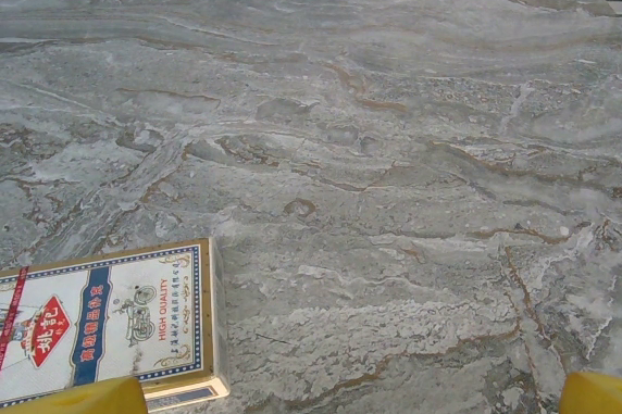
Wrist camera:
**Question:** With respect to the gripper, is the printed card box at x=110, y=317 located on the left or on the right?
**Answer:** Left

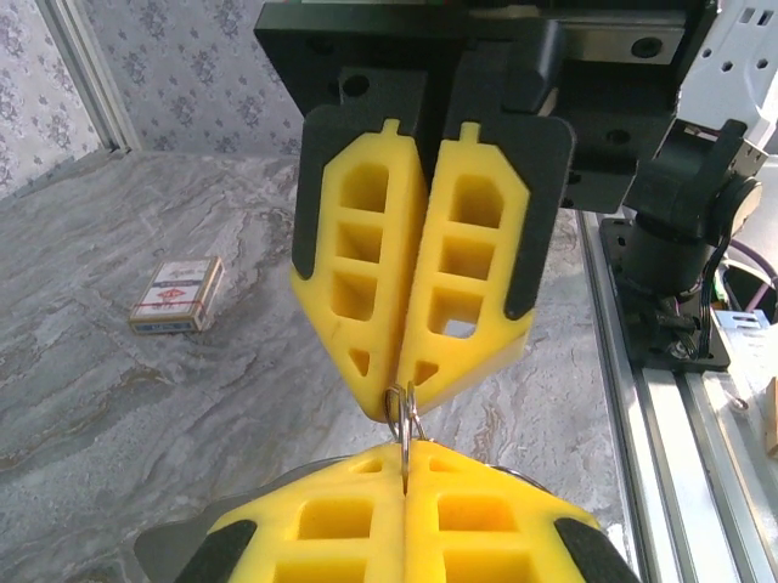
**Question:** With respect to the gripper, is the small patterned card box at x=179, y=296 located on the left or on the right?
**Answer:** Left

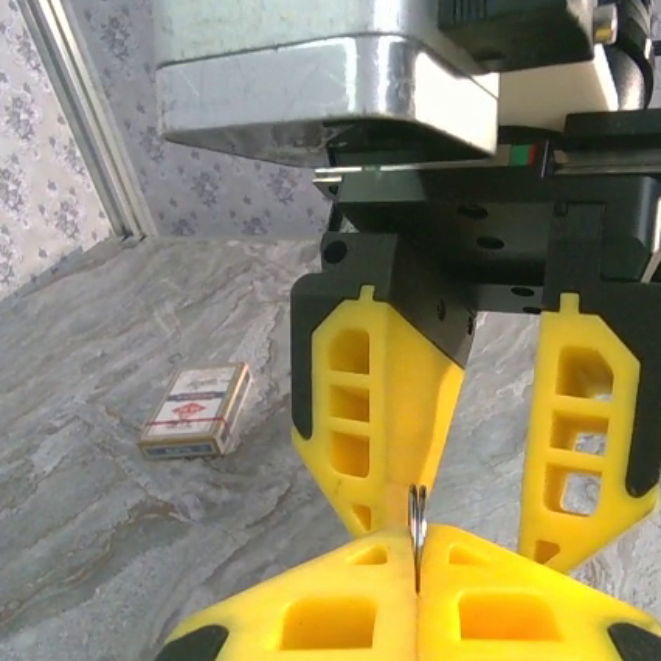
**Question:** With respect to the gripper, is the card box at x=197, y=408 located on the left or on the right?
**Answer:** Left

